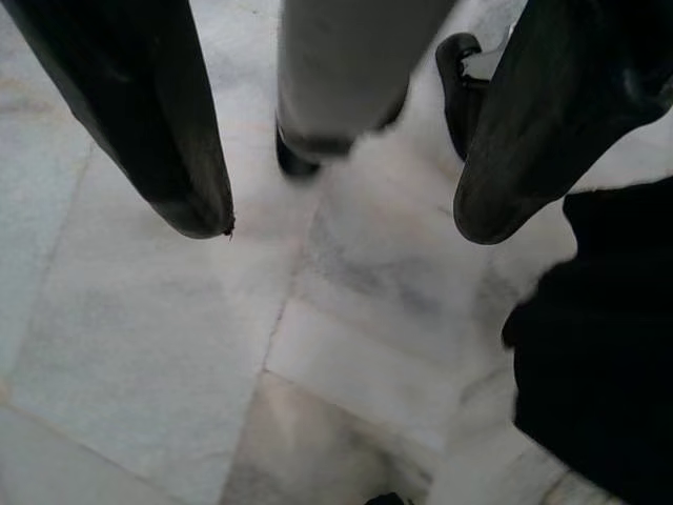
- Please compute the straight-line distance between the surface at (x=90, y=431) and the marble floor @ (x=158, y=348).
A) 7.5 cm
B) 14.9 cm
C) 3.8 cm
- B
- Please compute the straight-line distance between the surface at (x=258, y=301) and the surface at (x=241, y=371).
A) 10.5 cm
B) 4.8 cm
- A
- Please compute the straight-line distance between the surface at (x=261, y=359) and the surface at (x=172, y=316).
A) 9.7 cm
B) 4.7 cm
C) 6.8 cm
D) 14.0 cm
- D
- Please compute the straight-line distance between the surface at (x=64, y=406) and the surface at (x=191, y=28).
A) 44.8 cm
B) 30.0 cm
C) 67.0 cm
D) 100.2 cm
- C
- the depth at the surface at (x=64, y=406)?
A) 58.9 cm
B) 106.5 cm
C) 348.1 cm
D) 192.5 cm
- A
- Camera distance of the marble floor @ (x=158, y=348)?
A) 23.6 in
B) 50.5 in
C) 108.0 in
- A
